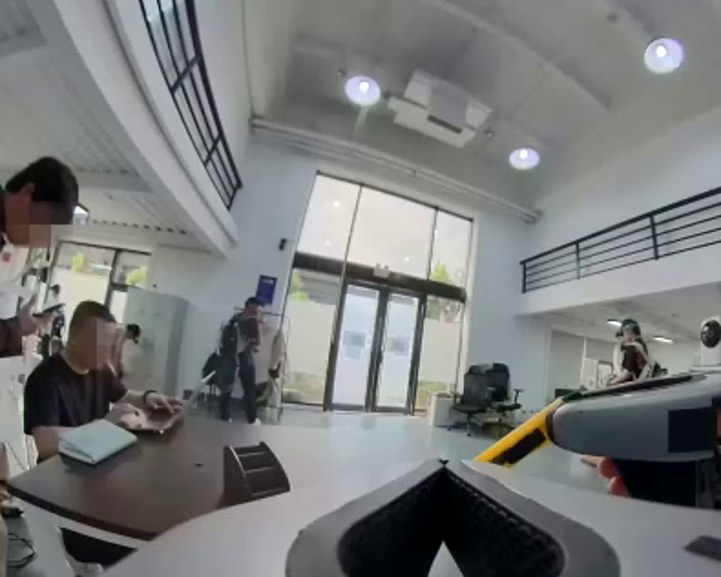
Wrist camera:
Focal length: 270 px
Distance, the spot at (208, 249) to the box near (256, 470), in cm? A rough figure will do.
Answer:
430 cm
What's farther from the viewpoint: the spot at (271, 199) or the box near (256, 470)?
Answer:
the spot at (271, 199)
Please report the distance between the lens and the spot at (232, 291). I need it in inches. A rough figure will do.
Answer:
176 in
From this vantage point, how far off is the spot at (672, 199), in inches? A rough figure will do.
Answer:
91 in
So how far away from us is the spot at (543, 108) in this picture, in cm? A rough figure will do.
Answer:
386 cm
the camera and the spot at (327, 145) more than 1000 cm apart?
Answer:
no
